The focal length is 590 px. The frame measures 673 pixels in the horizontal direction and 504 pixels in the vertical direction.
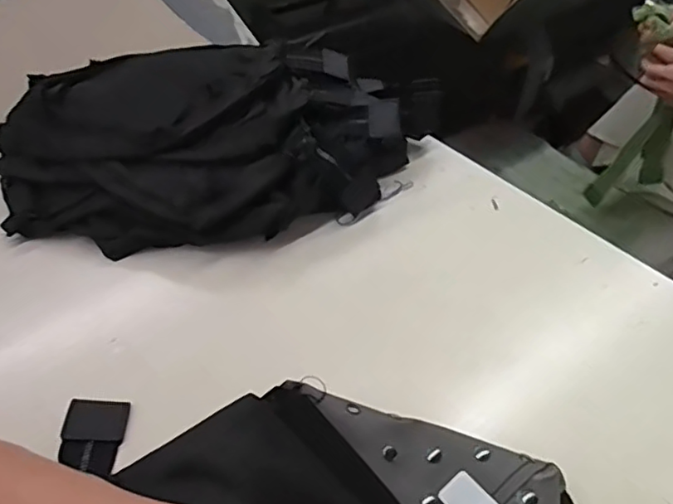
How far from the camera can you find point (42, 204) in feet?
1.49

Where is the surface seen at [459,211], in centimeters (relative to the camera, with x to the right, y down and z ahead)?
(10.4, -3.4, 51.2)

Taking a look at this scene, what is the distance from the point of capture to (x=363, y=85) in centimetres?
57.9

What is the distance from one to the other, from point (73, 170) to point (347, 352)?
26.2cm

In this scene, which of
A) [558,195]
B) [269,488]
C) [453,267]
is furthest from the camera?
[558,195]

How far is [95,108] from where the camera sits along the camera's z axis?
49.7cm

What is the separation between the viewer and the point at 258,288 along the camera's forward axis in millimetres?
438

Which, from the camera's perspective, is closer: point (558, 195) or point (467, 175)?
point (467, 175)

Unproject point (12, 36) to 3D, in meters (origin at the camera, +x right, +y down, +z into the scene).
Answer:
(-0.425, -0.282, 0.748)

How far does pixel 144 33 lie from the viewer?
36.06 inches

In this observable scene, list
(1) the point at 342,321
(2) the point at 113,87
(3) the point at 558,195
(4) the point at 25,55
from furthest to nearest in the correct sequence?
1. (3) the point at 558,195
2. (4) the point at 25,55
3. (2) the point at 113,87
4. (1) the point at 342,321

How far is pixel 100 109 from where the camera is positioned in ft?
1.62

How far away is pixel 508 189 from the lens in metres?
0.54

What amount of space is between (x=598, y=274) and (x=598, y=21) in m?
1.24

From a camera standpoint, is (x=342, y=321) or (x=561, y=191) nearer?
(x=342, y=321)

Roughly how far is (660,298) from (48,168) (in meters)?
0.47

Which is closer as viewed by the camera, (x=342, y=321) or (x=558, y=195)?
(x=342, y=321)

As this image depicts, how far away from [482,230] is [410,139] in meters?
0.13

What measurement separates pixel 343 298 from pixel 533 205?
0.20 m

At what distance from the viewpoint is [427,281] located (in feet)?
1.49

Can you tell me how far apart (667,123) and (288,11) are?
2.087 feet

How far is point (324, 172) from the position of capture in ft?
1.57

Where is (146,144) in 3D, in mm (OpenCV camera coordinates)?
(-154, -87, 469)
